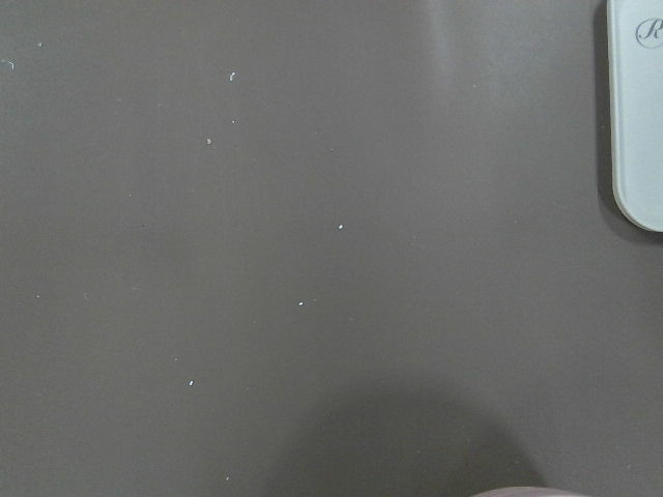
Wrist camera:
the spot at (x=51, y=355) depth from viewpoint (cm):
33.1
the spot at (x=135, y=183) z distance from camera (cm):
35.1
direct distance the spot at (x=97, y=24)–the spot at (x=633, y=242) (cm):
44.4
